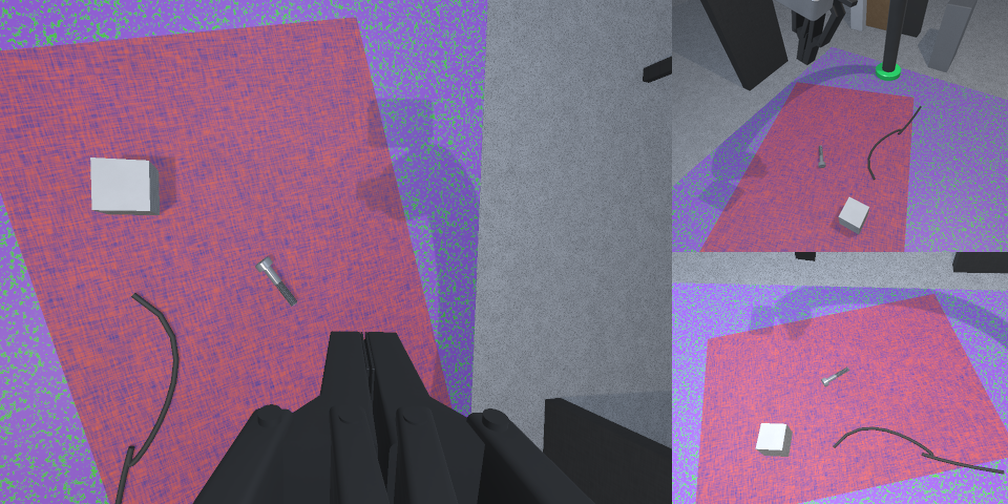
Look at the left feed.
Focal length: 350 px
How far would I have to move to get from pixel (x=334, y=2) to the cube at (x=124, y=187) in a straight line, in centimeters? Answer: About 32.8 centimeters.
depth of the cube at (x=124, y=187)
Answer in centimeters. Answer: 32.1 centimeters.
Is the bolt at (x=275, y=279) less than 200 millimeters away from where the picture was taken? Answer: no
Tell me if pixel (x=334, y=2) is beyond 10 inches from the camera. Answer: yes
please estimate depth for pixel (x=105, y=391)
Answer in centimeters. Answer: That's 36.0 centimeters.
